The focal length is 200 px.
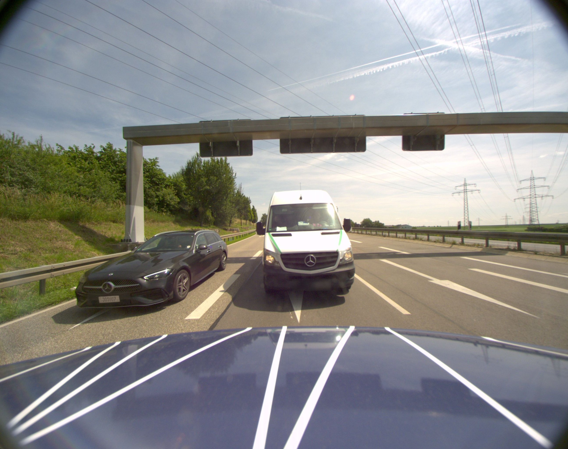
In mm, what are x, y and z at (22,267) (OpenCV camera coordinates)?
(-7961, 1223, 6044)

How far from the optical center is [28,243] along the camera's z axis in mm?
7049

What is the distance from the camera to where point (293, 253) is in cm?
382

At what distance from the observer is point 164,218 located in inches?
684

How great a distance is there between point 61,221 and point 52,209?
622mm

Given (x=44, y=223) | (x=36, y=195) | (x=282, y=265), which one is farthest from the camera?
(x=36, y=195)

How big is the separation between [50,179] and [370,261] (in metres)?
15.7

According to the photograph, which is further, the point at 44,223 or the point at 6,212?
the point at 44,223

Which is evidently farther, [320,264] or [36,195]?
[36,195]

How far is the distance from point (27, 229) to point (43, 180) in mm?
3032

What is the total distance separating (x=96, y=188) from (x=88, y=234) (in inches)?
170

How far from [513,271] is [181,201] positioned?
24.1 m

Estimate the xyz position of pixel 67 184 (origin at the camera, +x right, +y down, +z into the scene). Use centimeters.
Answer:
(-1209, -235, 1108)

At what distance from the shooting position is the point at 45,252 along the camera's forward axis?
23.3ft

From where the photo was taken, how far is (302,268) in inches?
143

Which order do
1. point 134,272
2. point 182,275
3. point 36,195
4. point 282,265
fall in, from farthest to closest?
point 36,195, point 182,275, point 134,272, point 282,265

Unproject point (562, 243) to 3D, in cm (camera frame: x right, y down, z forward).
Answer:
(952, 56, 685)

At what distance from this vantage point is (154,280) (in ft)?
12.2

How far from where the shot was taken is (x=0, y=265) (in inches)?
226

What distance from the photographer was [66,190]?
404 inches

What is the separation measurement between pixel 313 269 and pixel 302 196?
2.54 m

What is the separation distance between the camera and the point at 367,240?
1765 cm

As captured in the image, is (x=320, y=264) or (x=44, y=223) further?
(x=44, y=223)
